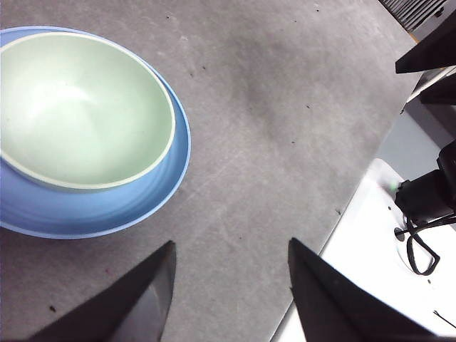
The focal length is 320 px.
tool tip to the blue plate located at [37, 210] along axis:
98 mm
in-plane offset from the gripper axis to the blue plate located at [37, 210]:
left by 138 mm, down by 34 mm
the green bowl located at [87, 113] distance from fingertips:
232 mm
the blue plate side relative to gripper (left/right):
left
